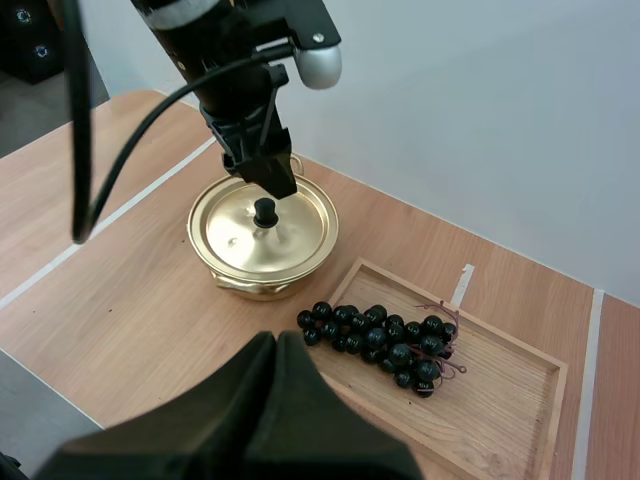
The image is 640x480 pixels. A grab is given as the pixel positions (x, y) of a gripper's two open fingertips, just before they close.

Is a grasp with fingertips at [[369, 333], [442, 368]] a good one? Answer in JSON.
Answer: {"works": false, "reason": "too_narrow"}

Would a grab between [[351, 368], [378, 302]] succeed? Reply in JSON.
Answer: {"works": true}

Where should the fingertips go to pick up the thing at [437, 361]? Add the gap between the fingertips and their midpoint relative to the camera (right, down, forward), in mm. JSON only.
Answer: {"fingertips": [[377, 375], [402, 314]], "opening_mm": 79, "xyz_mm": [72, 107, 417]}

